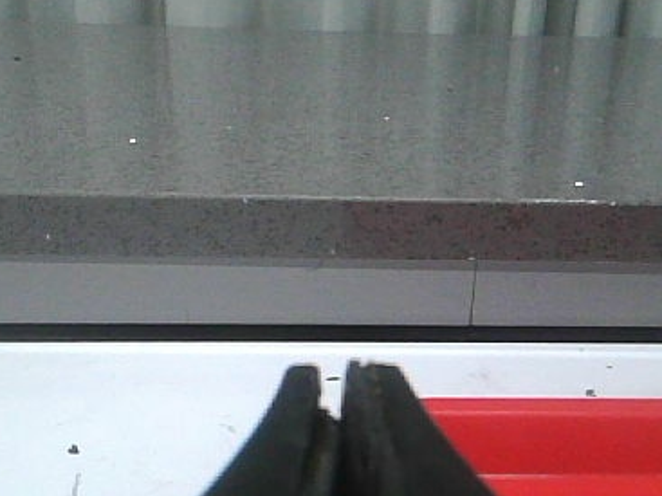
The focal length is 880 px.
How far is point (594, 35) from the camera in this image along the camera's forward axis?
1029 millimetres

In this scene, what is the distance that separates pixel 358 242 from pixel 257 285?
69 millimetres

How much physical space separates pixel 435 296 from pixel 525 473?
5.94 inches

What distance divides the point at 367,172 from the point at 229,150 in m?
0.100

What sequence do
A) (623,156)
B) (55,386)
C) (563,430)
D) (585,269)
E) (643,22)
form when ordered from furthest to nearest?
(643,22)
(623,156)
(585,269)
(55,386)
(563,430)

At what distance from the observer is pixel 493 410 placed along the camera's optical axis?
423 mm

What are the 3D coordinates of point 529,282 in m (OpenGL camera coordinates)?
(0.122, -0.021, -0.543)

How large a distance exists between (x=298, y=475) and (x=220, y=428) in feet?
1.256

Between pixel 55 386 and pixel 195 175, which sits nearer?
pixel 55 386

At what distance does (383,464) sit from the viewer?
0.303 ft

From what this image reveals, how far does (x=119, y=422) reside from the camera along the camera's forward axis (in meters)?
0.465

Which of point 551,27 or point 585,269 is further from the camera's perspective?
point 551,27

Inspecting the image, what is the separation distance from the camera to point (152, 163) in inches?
22.32

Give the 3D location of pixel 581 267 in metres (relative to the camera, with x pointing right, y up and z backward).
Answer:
(0.152, -0.012, -0.535)

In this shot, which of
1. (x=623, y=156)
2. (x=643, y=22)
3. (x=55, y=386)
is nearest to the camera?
(x=55, y=386)

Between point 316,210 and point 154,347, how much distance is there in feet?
0.431

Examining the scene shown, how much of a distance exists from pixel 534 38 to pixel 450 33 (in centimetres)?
9.6

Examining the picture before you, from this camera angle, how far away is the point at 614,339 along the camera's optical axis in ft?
1.845

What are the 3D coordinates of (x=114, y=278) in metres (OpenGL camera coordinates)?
(-0.130, -0.018, -0.537)

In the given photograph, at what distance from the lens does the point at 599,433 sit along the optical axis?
0.421 metres

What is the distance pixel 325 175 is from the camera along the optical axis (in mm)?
550

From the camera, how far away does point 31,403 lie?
0.481m
